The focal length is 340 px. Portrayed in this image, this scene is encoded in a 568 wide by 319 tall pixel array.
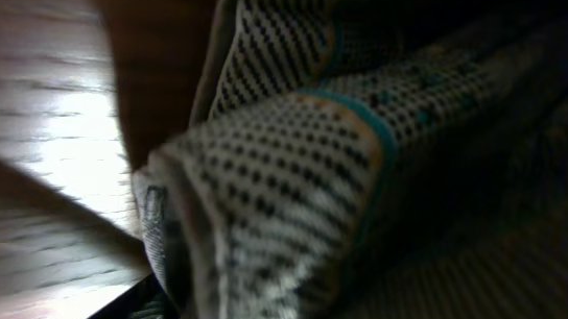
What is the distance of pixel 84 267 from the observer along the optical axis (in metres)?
0.078

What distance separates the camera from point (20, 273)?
0.229 ft

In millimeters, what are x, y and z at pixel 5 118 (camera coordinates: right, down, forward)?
(-41, -6, 49)

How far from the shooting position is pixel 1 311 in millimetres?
73

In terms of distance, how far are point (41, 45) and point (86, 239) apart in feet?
0.144

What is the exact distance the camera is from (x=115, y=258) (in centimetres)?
8.2

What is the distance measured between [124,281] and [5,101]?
59 mm

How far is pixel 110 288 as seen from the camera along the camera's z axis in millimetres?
88

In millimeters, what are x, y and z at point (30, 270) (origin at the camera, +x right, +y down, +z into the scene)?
(-54, 24, 70)

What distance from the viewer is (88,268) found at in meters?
0.079

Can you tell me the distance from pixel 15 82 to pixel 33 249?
0.125 ft

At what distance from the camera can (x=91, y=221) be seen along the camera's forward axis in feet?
0.231

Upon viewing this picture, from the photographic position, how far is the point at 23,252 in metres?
0.067

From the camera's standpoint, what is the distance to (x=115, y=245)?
0.079 meters

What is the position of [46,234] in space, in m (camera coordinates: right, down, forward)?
(-0.047, 0.015, 0.067)
